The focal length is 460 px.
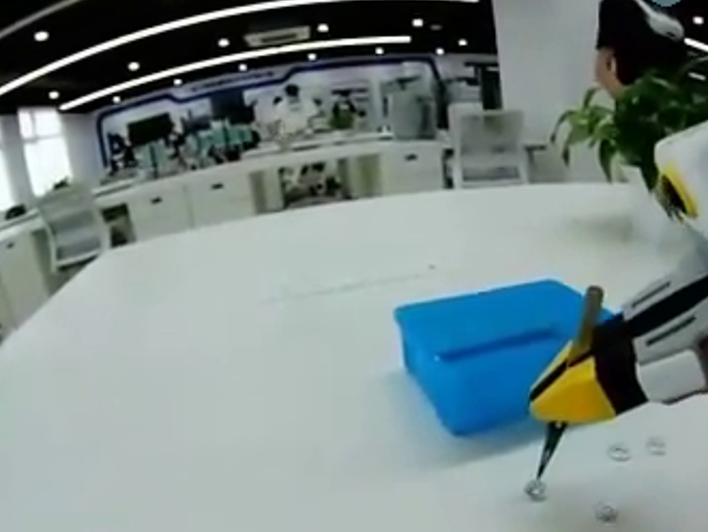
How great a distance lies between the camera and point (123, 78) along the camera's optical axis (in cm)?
521.0

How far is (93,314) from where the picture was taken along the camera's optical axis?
61.8 centimetres

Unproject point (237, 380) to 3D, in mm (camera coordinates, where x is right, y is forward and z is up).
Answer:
(-106, 390, -102)

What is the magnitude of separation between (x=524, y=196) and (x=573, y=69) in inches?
90.61

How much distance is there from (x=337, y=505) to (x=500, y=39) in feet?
13.04

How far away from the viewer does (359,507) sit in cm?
24.0

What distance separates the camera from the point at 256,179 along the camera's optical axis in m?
2.96

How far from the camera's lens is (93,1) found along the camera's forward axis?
3115 millimetres

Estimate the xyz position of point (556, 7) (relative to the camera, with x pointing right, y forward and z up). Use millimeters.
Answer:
(1406, 2623, 1909)

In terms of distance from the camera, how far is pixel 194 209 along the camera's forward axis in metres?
2.60

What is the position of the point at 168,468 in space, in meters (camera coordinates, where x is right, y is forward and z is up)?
(-0.136, 0.284, -0.142)

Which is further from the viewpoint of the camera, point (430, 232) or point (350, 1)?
point (350, 1)

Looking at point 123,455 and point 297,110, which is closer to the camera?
point 123,455

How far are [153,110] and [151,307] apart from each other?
18.669 feet

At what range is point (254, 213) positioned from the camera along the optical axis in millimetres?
2705

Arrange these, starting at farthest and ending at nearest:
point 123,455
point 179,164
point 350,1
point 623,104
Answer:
point 179,164 > point 350,1 > point 623,104 > point 123,455

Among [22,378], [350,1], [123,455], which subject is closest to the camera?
[123,455]

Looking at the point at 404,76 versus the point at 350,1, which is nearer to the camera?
the point at 350,1

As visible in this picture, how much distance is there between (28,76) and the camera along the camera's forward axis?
151.78 inches

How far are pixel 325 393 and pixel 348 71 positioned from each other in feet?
18.18

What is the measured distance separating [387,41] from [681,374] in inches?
234.05

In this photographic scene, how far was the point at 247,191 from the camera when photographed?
2639mm

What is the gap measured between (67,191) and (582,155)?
3.23 m
